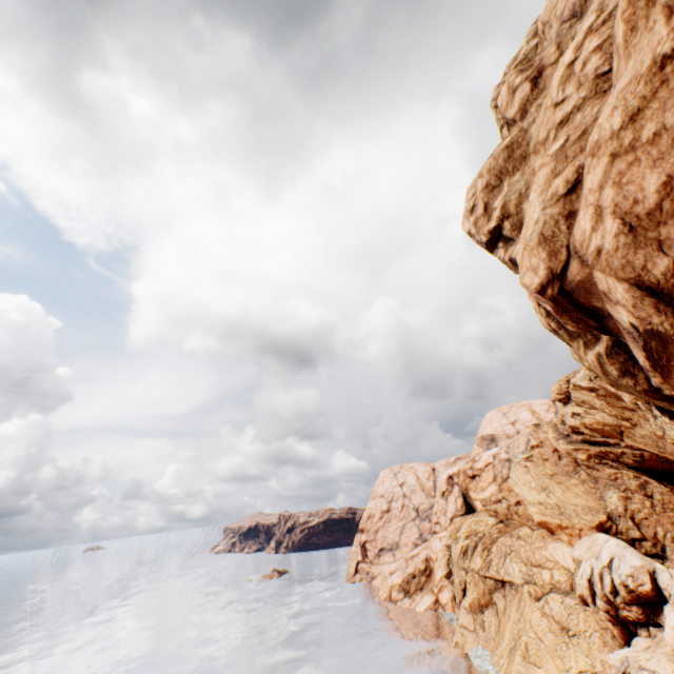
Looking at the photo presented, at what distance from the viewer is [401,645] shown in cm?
5056

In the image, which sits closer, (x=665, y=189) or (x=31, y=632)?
(x=665, y=189)

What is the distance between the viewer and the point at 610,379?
9.34m

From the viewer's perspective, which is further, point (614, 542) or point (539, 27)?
point (614, 542)

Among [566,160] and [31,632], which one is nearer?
[566,160]

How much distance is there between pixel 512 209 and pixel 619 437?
41529 millimetres

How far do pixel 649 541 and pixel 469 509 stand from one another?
4247 cm

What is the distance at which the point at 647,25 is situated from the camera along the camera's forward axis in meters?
4.15

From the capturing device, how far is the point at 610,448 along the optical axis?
38.1 metres

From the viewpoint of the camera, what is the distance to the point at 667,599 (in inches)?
1271

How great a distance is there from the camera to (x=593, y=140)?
15.9 feet

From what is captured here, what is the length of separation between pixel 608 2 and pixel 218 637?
86.9m

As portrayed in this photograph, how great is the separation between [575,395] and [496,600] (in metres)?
32.6

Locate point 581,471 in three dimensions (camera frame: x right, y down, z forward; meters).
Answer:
(32.49, 17.82, 44.72)

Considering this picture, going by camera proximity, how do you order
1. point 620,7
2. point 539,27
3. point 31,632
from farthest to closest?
point 31,632, point 539,27, point 620,7

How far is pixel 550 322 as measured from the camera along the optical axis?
1074cm

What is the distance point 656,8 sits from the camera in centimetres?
402

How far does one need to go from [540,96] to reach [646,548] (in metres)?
51.9

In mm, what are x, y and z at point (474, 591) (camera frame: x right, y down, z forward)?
(20544, 38017, 50375)

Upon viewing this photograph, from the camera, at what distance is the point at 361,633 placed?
56219mm

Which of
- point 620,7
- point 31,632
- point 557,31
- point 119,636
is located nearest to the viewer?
point 620,7

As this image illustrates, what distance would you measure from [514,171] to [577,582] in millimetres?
53031

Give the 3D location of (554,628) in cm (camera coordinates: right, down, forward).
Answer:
(2559, 3427, 3966)
